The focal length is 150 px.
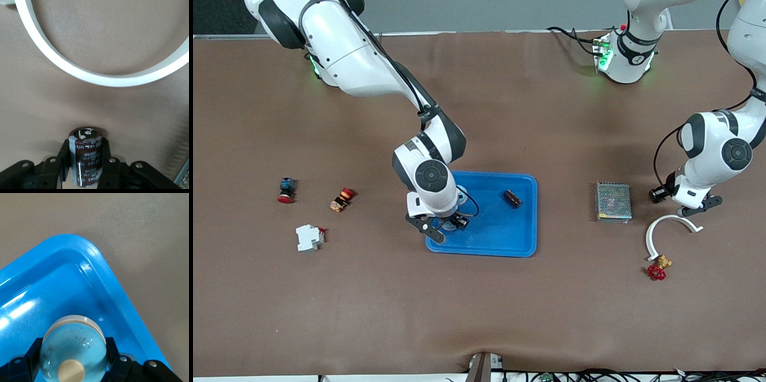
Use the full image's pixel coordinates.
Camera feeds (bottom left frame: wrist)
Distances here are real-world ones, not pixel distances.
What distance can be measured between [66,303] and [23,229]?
3.62 inches

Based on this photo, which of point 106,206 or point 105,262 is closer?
point 105,262

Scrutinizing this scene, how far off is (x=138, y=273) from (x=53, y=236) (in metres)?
0.098

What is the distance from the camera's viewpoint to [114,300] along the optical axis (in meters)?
0.138

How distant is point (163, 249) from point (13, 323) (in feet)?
0.607

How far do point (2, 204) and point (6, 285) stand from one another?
90 millimetres

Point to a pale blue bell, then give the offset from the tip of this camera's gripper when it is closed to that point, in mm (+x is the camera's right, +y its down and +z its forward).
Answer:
[73,350], offset (6, -13, -50)

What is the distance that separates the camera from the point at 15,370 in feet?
0.315

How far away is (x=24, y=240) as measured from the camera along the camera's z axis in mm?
159

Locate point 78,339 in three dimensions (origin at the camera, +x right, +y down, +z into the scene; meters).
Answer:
(-0.012, 0.040, 0.117)

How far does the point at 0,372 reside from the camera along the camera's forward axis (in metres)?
0.101

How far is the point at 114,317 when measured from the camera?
16.5cm

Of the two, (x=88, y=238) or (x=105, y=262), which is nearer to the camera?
(x=105, y=262)

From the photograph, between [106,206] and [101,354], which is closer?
[101,354]

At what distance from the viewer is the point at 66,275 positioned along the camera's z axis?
16.3 centimetres

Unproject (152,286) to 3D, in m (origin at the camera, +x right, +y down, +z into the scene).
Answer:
(0.064, -0.001, 0.174)

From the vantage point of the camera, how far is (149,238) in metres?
0.168

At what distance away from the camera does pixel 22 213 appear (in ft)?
0.513
